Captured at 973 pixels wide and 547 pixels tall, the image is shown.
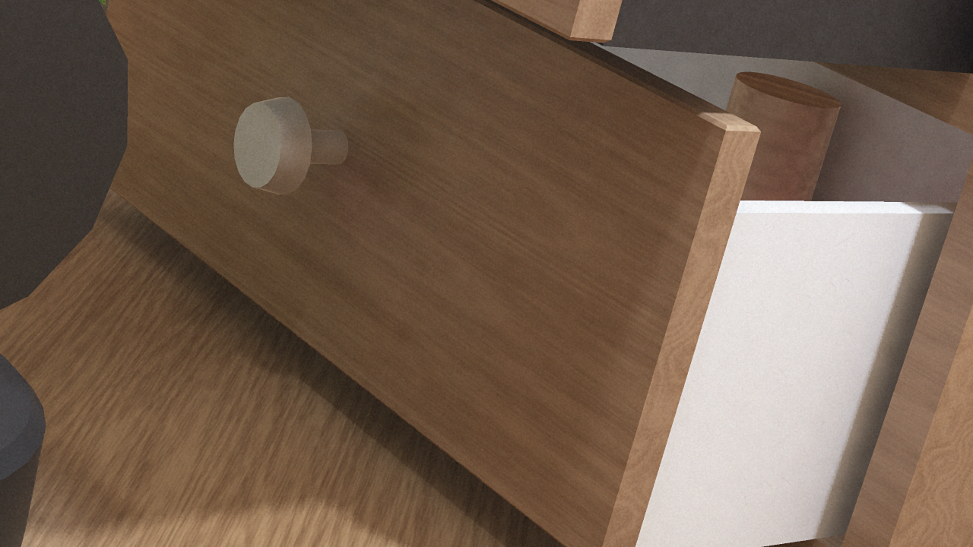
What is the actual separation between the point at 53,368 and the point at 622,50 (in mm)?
285

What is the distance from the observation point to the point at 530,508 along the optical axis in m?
0.536

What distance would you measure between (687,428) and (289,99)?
0.496ft

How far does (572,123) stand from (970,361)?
123 millimetres

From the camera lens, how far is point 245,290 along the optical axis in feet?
2.090

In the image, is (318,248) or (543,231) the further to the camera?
(318,248)

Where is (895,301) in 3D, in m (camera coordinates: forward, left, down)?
(0.552, -0.109, 0.008)

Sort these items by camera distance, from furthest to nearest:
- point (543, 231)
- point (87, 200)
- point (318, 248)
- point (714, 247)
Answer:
point (318, 248)
point (543, 231)
point (714, 247)
point (87, 200)

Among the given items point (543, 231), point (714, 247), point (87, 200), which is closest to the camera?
point (87, 200)

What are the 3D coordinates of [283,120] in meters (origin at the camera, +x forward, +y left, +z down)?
(0.574, 0.056, -0.042)

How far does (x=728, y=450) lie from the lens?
0.534 m

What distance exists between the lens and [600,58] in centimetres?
51.7

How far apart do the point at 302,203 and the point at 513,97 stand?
0.099 metres

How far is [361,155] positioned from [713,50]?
149 mm

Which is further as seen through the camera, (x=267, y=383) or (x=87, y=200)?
(x=267, y=383)

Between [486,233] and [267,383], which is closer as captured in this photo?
[486,233]

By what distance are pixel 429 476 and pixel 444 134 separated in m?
0.098

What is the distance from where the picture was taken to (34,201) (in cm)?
43.3

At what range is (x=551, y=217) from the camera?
1.732ft

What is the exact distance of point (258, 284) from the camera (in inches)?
24.87

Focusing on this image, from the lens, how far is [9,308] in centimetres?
62.4

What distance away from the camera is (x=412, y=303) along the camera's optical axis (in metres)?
0.573

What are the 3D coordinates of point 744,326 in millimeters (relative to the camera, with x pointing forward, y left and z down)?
(518, -64, 13)
